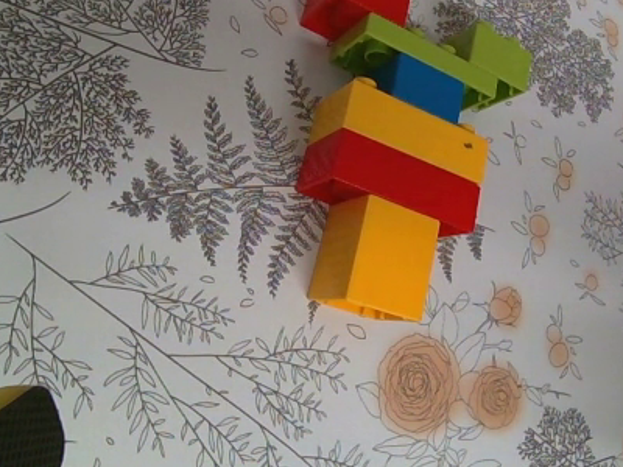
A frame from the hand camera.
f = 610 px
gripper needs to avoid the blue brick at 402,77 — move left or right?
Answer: Left
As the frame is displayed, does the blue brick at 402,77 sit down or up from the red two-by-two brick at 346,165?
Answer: Up
